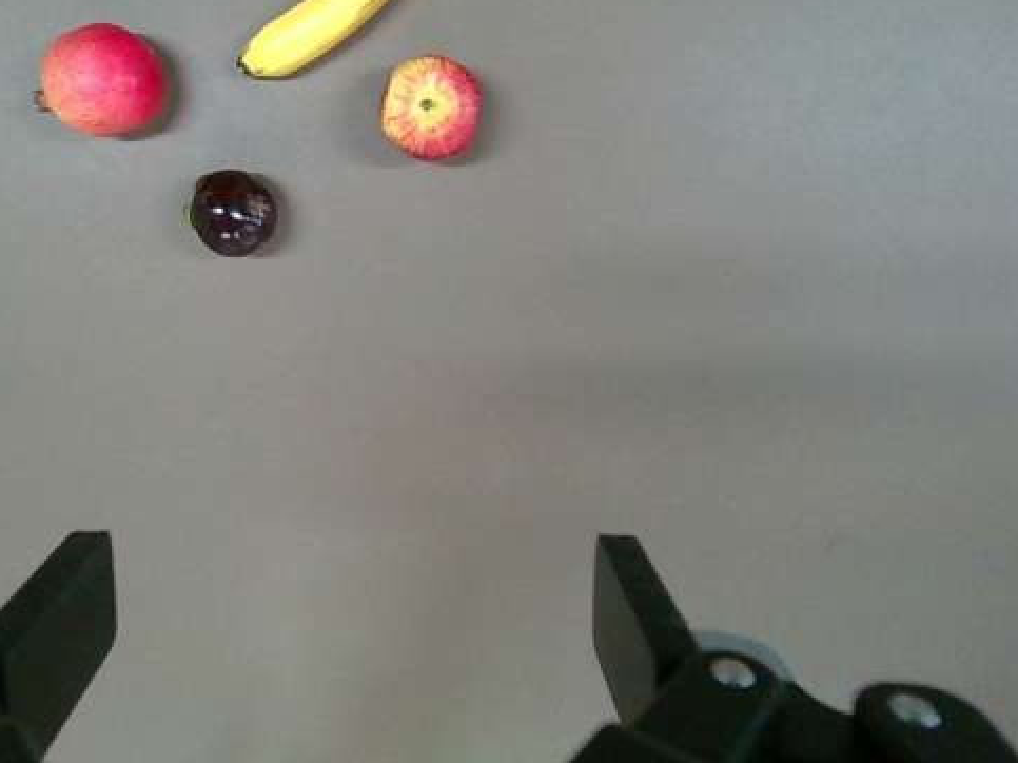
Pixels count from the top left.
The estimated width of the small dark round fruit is 6 cm.
